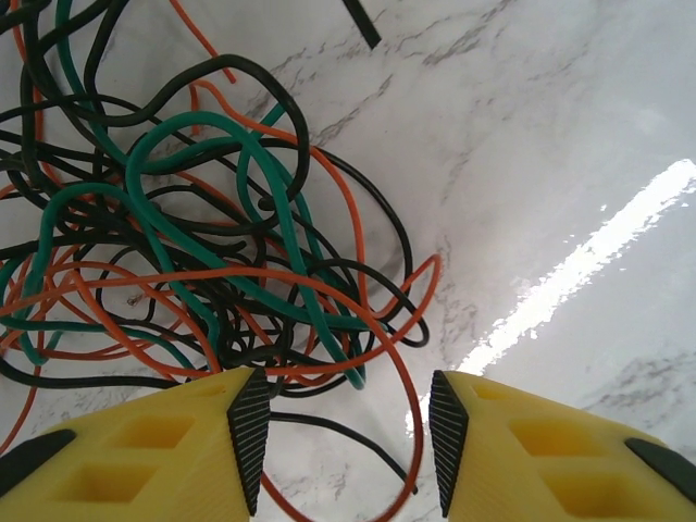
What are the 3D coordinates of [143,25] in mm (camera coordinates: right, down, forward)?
(-63, -73, 131)

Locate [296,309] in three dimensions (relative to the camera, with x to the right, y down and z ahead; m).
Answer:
(-0.014, 0.014, 0.123)

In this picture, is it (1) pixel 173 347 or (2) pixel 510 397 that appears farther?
(1) pixel 173 347

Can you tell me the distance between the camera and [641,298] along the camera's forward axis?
131mm

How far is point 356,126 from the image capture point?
0.426 feet

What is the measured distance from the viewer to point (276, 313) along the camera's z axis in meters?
0.131

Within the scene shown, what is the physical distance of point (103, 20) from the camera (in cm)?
12.0

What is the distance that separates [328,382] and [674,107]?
0.134m

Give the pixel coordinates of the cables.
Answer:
(196, 228)

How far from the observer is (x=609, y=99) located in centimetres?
11.9

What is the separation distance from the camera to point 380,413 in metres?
0.152

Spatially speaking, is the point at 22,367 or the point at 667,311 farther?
the point at 22,367

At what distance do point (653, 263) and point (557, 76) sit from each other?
0.063 metres

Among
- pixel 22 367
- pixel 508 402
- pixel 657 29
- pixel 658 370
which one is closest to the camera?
pixel 508 402

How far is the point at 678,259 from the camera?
127mm

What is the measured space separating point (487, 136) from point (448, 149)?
0.012 meters

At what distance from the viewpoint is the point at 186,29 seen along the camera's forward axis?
0.130 m
